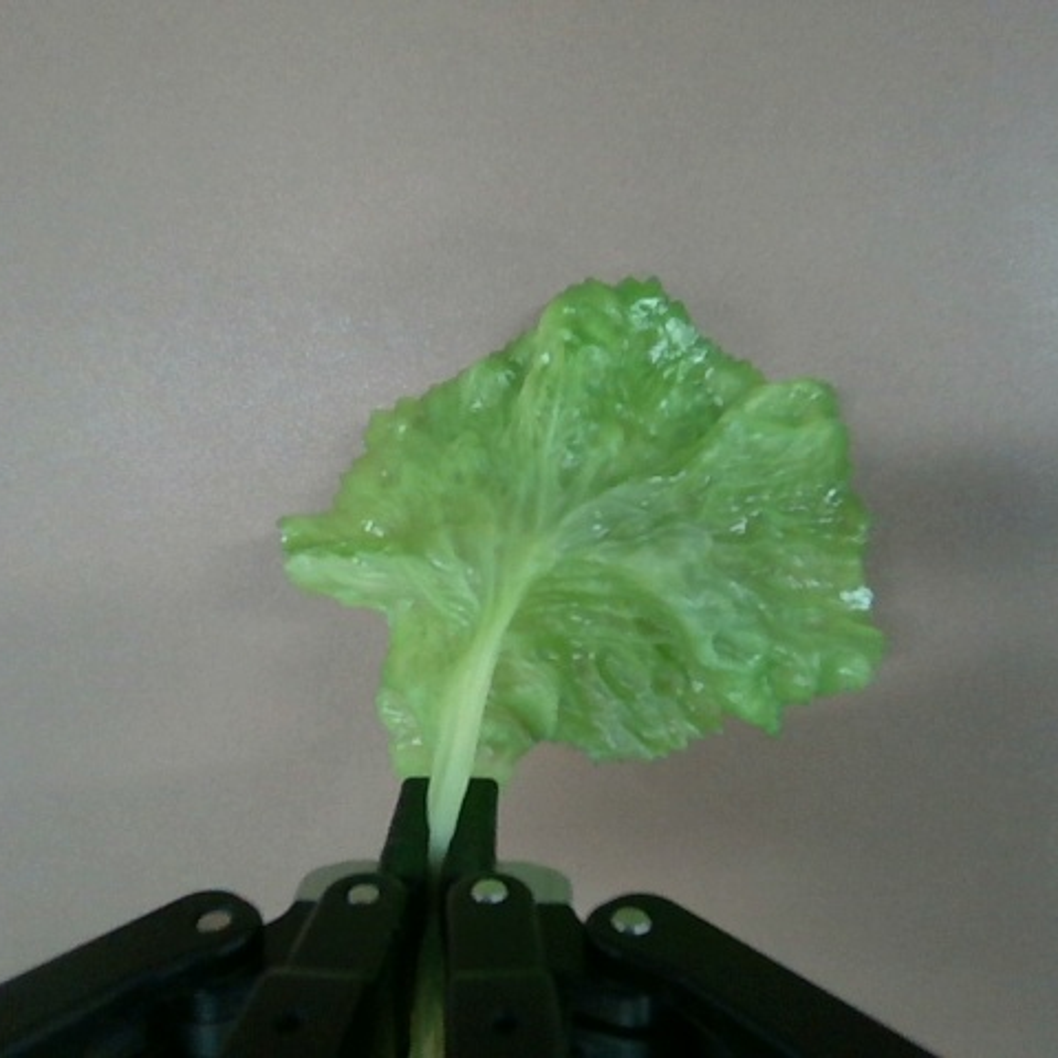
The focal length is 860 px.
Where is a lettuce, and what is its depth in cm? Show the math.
Location: (605, 534)
Edge pixels: (388, 651), (840, 425)
Size in the image = √((840 - 388)² + (651 - 425)²) = 505 px
True size ≈ 9.7 cm
Distance = focal length × true size / size in the image = 860 × 9.7 / 505 = 16.5 cm
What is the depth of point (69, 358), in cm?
22.6
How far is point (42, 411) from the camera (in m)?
0.23
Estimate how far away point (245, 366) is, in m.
0.22
